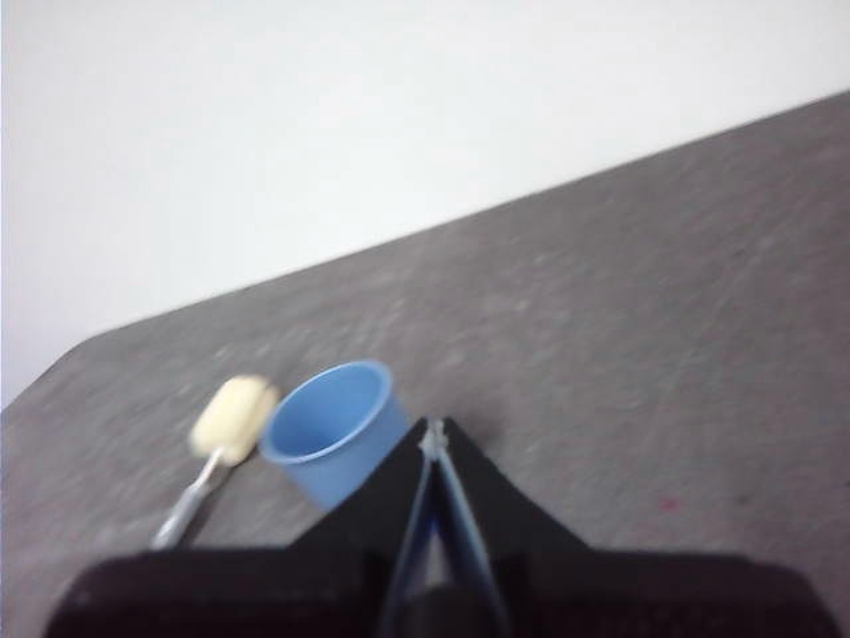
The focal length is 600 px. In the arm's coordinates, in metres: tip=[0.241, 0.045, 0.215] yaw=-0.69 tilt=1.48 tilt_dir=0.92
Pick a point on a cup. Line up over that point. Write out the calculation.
Cup: pixel (340, 422)
Where the gripper would land: below the picture
Gap right in the picture: about -0.107 m
Gap up in the picture: about 0.200 m
Picture right, in the arm's axes = (cos(yaw), sin(yaw)) = (cos(-0.69), sin(-0.69)) = (0.771, -0.637)
Picture up, in the arm's axes = (-sin(yaw), cos(yaw)) = (0.637, 0.771)
Move = gap right * picture right + gap up * picture up = -0.107 * (0.771, -0.637) + 0.200 * (0.637, 0.771) = (0.045, 0.222) m
New position = tip + move = (0.241, 0.045) + (0.045, 0.222) = (0.286, 0.267) m
Distance to move = sqrt(0.045^2 + 0.222^2) = 0.227 m
Lined up to begin with (within 0.02 m)? 0.227 >= 0.02, so no
